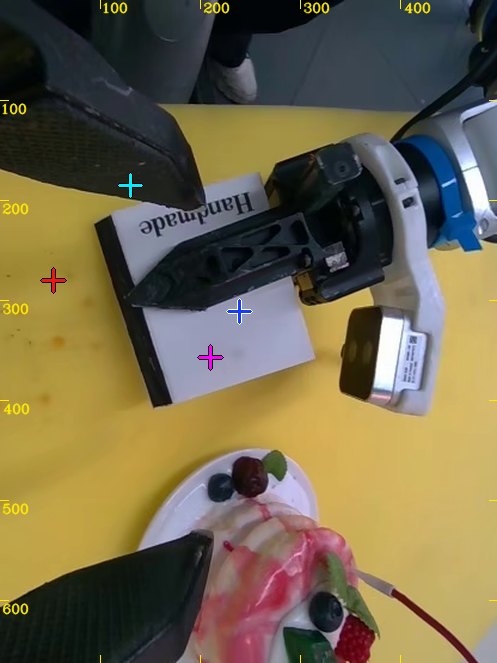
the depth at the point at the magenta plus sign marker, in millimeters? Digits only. 193
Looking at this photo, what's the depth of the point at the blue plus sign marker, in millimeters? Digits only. 190
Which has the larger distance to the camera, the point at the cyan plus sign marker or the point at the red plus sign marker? point at the red plus sign marker
